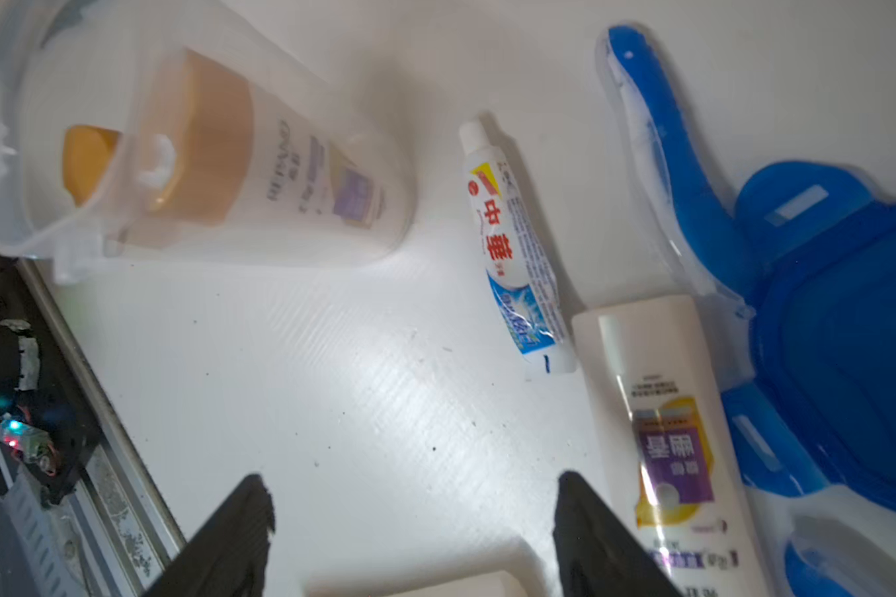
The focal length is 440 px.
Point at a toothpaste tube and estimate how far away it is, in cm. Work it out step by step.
Pixel: (519, 270)
Opposite edges: (461, 128), (558, 372)
Span in the image = √((558 - 461)² + (372 - 128)²) = 263 px
Real span ≈ 10.4 cm
Depth = focal length × real span / span in the image = 440 × 10.4 / 263 = 17.4 cm
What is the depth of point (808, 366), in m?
0.142
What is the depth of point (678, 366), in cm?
14.9
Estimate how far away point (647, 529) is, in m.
0.145
